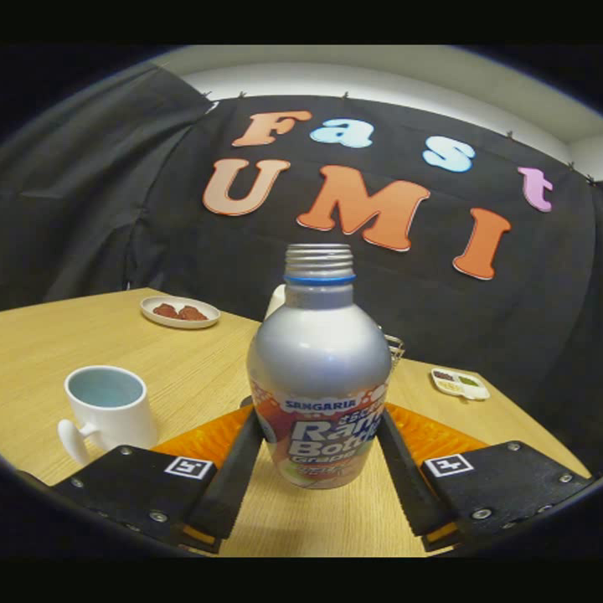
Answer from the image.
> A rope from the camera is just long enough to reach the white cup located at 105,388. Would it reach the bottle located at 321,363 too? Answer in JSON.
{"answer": "yes"}
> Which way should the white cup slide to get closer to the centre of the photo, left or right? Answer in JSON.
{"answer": "right"}
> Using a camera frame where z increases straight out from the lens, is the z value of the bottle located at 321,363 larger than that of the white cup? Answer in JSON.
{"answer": "no"}
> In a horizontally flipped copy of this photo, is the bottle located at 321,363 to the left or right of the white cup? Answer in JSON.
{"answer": "left"}
